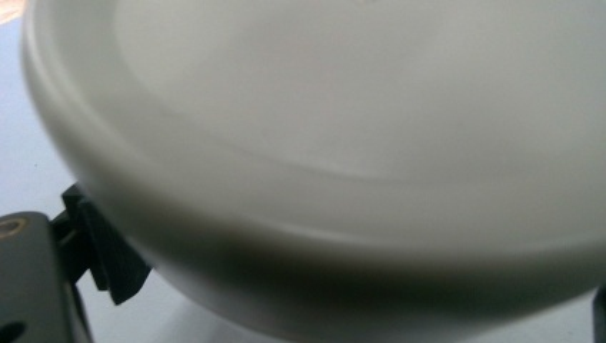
### Say how far pixel 175,297 is from pixel 115,319. Answer in centimeters. Return JSON.
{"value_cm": 2.3}

### Need to know the nearer one: pixel 115,319 or pixel 7,123. Return JSON.
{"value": "pixel 115,319"}

### What's the distance to pixel 545,325 from the camera position (centimeters)? Return JSON.
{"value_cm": 9.9}

### I want the depth gap: how far behind pixel 175,297 is pixel 26,155 (centimeters)? Return JSON.
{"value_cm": 3.4}

### Compute the depth of pixel 180,329 in camera coordinates. Answer in centimeters. Return JSON.
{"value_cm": 11.7}

### So how far away from us is pixel 199,309 in this picture (centimeters)? Return JSON.
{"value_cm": 12.2}

### Compute the norm of the vector from pixel 26,155 to pixel 545,325. Answer in centimeters. Return JSON.
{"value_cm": 23.4}

